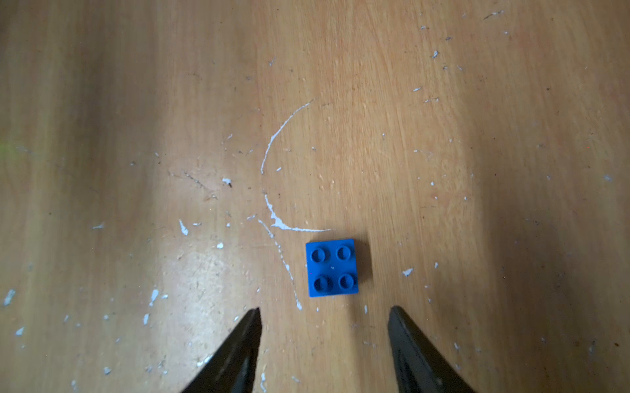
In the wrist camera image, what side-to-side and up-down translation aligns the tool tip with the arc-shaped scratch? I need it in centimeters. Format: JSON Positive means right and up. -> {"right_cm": -3.7, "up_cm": 4.7}
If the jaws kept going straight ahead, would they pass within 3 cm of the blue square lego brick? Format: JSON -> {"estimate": true}
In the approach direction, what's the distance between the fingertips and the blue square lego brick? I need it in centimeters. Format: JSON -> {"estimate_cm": 4.2}
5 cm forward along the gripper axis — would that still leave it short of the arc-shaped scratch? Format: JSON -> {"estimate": true}
